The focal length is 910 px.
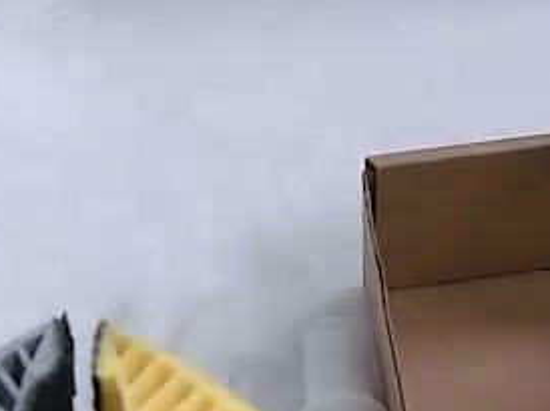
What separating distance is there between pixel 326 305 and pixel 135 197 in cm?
7.9

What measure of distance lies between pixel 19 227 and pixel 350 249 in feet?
0.37

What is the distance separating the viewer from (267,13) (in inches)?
15.11

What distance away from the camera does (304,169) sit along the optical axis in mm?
328

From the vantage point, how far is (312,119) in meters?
0.34

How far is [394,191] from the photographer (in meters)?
0.25

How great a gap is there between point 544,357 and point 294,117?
125 millimetres

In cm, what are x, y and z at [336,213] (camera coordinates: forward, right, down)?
(31.5, 2.0, 0.3)

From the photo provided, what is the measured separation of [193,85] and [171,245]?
0.263 ft

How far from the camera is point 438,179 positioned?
9.81 inches

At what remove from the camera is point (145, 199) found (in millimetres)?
320

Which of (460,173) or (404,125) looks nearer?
(460,173)

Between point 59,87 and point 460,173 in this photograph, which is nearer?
point 460,173

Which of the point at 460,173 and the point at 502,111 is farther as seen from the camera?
the point at 502,111

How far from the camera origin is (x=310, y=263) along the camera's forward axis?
0.30 m

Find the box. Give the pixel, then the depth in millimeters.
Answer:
(534, 213), 265 millimeters

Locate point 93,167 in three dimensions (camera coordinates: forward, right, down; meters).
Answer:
(0.331, -0.067, -0.014)

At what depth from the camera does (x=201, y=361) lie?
27.8 centimetres
